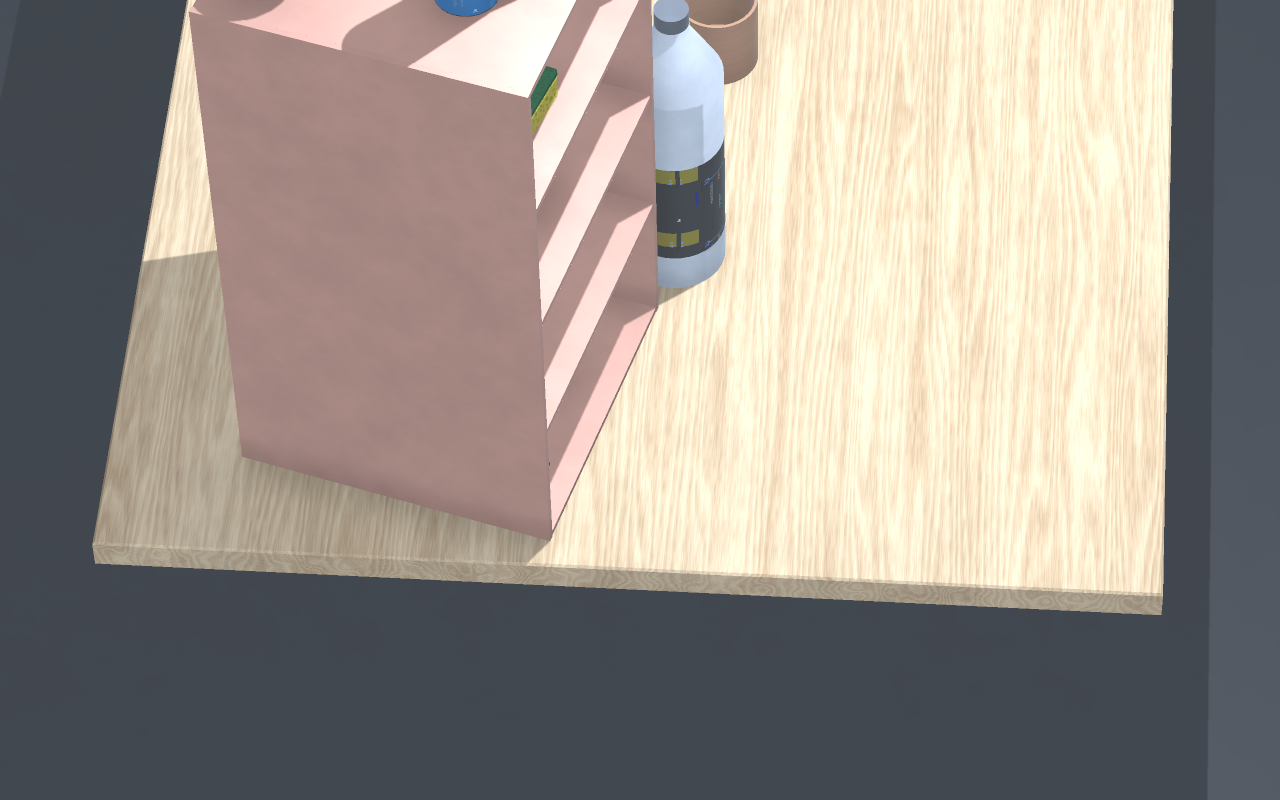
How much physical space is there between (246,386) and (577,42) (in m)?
0.44

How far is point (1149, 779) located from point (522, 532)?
35.62 inches

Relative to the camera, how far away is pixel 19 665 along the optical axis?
17.621 feet

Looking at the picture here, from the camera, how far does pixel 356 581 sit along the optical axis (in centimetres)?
542.9

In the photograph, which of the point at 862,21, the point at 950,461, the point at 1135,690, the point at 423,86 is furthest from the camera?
the point at 1135,690

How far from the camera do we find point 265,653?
537.5cm

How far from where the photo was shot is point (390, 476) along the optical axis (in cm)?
463.0

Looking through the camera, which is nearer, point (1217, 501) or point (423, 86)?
point (423, 86)

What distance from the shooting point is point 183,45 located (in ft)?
16.37

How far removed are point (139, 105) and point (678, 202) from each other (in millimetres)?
1276

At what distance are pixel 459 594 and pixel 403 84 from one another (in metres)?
1.27

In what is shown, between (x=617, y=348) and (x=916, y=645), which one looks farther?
(x=916, y=645)

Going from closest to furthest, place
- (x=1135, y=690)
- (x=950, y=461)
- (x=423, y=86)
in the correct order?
(x=423, y=86) < (x=950, y=461) < (x=1135, y=690)

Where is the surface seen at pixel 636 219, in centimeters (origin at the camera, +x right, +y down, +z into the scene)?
(-0.3, -15.4, 465.6)

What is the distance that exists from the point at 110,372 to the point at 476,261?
131.1cm

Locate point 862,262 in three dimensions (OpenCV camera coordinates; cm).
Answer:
(19.7, -12.2, 481.0)

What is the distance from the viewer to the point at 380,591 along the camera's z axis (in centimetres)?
542.1

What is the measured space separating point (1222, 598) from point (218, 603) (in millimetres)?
997

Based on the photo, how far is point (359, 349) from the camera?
4508mm

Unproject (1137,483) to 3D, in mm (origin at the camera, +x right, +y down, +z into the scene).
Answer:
(425, 71, 4648)

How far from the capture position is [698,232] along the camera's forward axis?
4.75m

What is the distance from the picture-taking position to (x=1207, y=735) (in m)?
5.29

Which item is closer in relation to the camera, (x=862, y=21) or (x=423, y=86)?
(x=423, y=86)
